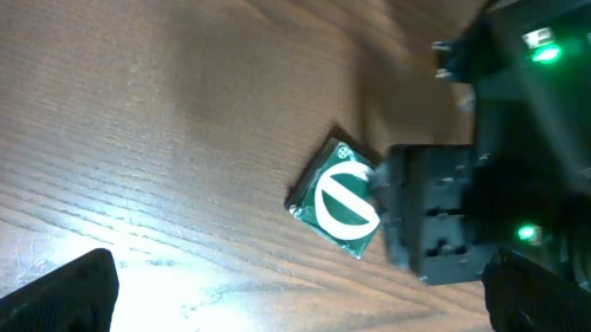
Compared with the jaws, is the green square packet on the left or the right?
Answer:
right
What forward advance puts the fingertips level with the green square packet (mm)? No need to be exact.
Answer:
151
